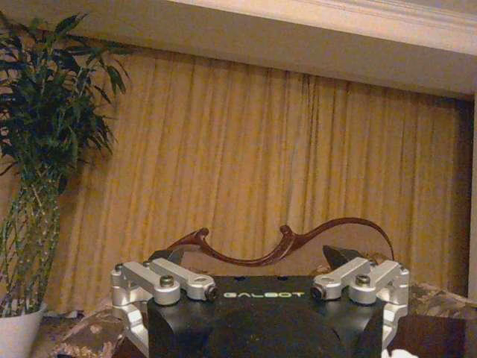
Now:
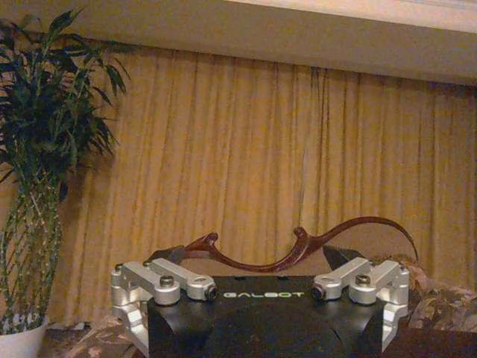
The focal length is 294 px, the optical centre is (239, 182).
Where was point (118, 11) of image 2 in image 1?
[120, 14]
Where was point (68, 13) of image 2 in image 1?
[74, 16]
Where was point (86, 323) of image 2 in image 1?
[78, 311]
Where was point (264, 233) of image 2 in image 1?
[252, 230]
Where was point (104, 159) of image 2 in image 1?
[102, 155]
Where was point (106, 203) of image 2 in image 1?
[102, 197]
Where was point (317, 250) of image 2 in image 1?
[302, 247]
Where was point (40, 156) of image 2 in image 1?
[42, 151]
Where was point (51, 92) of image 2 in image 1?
[55, 90]
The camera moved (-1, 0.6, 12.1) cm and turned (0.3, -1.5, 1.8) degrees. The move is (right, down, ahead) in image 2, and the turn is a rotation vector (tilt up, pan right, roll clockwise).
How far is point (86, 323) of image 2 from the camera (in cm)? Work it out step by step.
In image 1: (78, 311)
Lens distortion: small
With the camera's turn undone = (78, 311) rotated by (-0.3, 1.5, -1.8) degrees = (92, 316)
Parallax in y = 316 - 323 = -7 px, too small to triangulate
Depth ≈ 223.8 cm
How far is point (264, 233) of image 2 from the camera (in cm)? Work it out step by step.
In image 1: (252, 230)
Lens distortion: small
With the camera's turn undone = (252, 230) rotated by (-0.3, 1.5, -1.8) degrees = (261, 231)
Parallax in x = 261 - 264 = -3 px, too small to triangulate
Depth ≈ 239.2 cm
